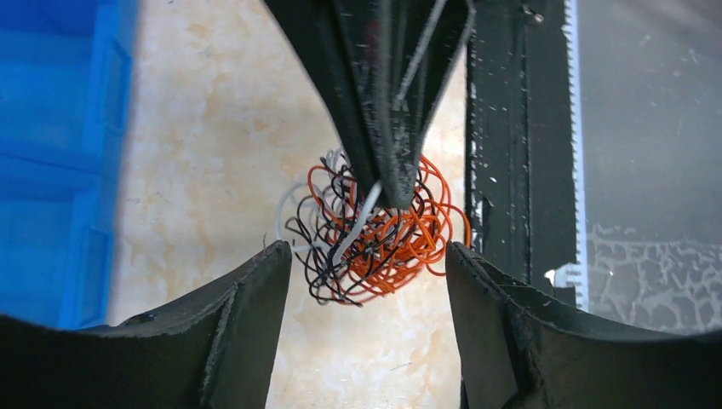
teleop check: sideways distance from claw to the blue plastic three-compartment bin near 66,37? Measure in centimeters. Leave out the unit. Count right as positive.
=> -27.5
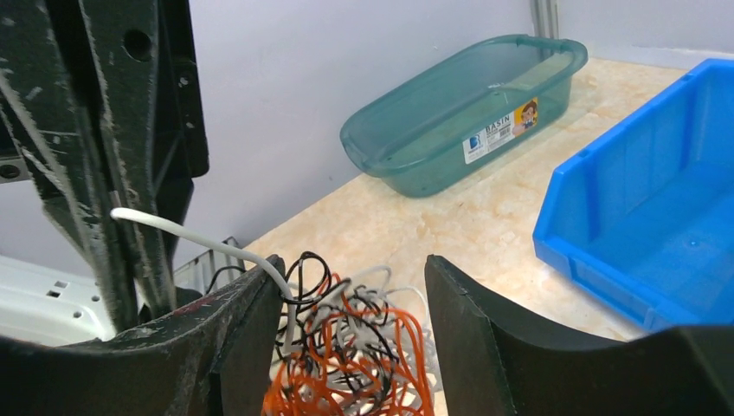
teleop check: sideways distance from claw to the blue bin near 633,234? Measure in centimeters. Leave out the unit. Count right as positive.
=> 27.2
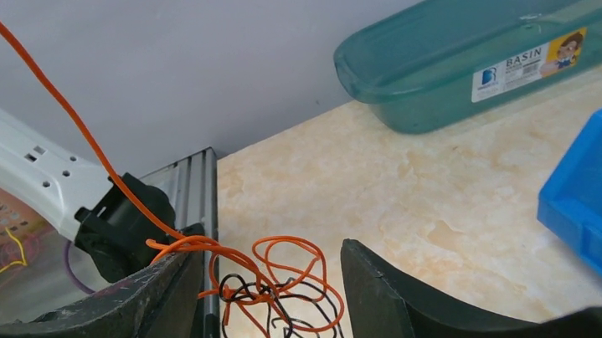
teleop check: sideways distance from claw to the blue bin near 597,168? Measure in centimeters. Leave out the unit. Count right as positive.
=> 23.1
